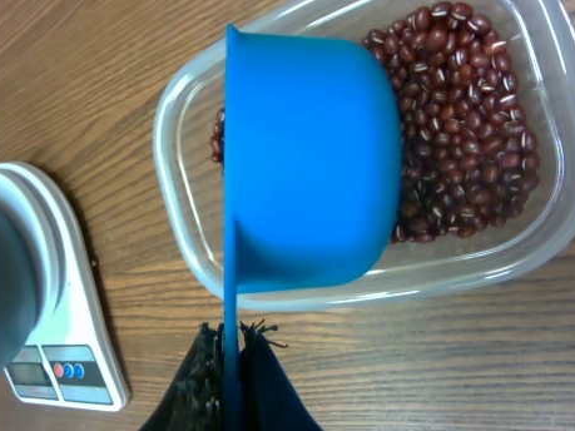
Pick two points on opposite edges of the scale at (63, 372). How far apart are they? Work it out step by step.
Physical size ≈ 22.0 cm
Edges: (1, 163), (74, 408)
Apparent size = √((74 − 1)² + (408 − 163)²) = 256 px
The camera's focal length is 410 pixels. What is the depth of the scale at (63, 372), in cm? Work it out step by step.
Distance = focal length × physical size ÷ apparent size = 410 × 22.0 ÷ 256 = 35.2 cm
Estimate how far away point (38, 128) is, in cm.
34.8
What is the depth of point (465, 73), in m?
0.15
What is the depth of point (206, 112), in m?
0.19
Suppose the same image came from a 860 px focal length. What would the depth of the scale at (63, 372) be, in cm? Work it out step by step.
Distance = focal length × physical size ÷ apparent size = 860 × 22.0 ÷ 256 = 73.9 cm
